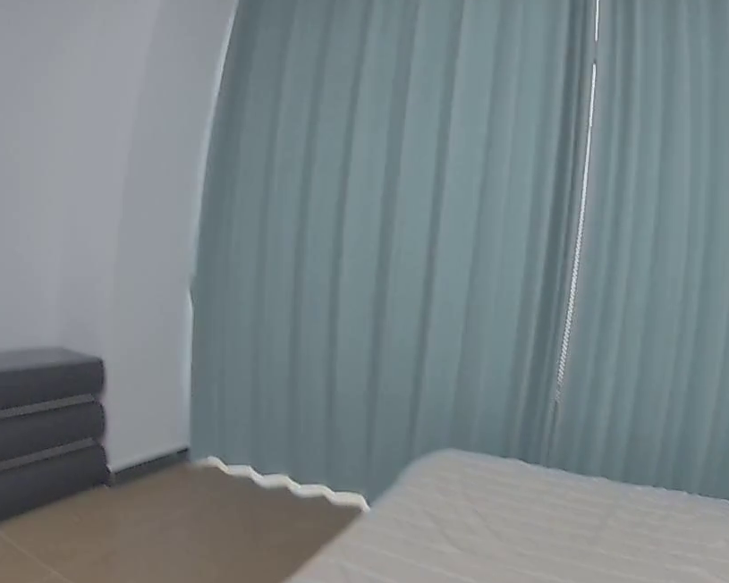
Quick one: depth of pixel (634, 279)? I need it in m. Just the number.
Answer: 1.454
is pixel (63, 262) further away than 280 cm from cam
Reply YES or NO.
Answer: NO
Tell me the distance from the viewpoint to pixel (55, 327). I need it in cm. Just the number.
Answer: 175.6
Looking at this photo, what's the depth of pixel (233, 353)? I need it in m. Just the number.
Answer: 2.122
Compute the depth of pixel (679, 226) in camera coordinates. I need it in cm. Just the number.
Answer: 139.8
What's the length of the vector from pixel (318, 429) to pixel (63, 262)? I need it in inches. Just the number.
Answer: 50.8
